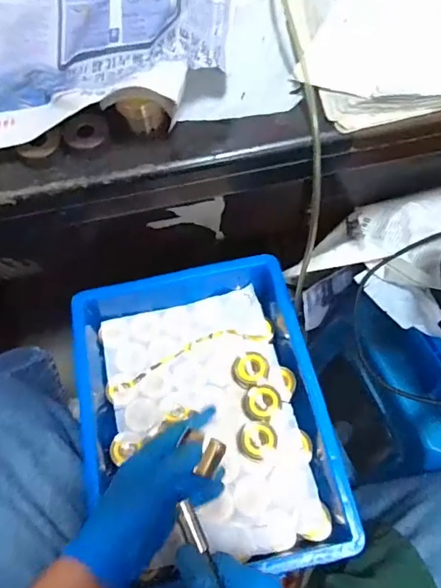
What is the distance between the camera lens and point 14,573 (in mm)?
394

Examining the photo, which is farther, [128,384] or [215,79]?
[128,384]

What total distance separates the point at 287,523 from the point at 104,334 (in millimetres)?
315

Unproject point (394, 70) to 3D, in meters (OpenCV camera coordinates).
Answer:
(0.161, -0.208, 0.437)

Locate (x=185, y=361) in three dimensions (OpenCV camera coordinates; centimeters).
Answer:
(-4.4, 8.6, 59.6)

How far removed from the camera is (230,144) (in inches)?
17.14

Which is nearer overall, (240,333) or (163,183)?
(163,183)

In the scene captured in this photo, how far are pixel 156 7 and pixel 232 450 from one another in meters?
0.470

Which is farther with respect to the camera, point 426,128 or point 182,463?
point 426,128

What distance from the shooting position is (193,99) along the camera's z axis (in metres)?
0.436

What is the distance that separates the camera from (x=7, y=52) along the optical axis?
435mm

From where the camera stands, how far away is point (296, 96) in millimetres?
443

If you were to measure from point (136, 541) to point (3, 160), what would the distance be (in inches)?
13.44

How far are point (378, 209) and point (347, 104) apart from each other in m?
0.231

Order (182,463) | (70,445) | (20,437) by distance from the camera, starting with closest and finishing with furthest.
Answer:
(182,463), (20,437), (70,445)

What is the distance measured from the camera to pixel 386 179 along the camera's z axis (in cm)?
62.8

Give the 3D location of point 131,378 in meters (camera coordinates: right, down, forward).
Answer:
(-0.112, 0.105, 0.587)

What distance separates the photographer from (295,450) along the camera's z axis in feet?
1.771

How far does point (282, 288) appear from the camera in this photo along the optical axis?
22.85 inches

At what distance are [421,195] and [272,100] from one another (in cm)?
29.1

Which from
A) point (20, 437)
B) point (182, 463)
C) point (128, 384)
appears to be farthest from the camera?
point (128, 384)

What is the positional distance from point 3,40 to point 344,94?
323 millimetres

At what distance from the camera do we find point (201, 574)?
353mm
